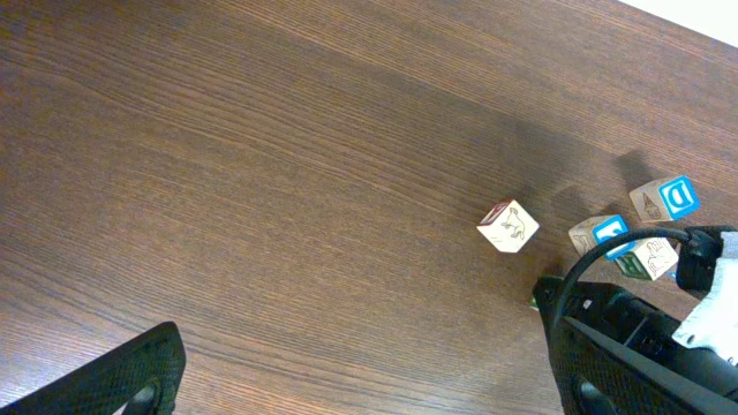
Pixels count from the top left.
The side offset from the fingertips to the block @ (x=509, y=226) works out to 0.11 meters right.
For the fingertips to be even with the block @ (x=509, y=226), the arm must advance 0.19 meters.
